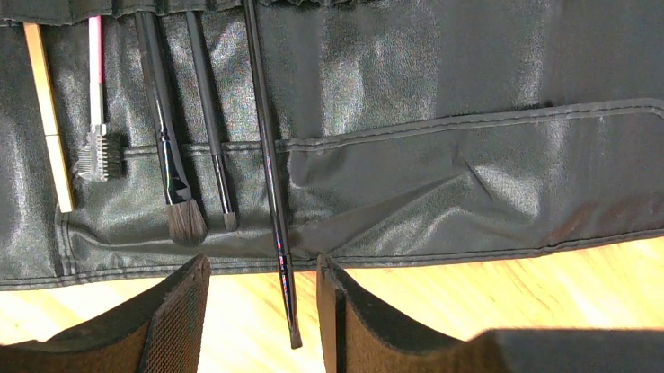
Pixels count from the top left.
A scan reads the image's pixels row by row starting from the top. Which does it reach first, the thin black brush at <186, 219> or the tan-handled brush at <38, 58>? The tan-handled brush.
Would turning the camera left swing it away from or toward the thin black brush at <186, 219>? Toward.
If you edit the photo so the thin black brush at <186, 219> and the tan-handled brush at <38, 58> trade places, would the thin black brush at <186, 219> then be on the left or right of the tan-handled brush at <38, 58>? Left.
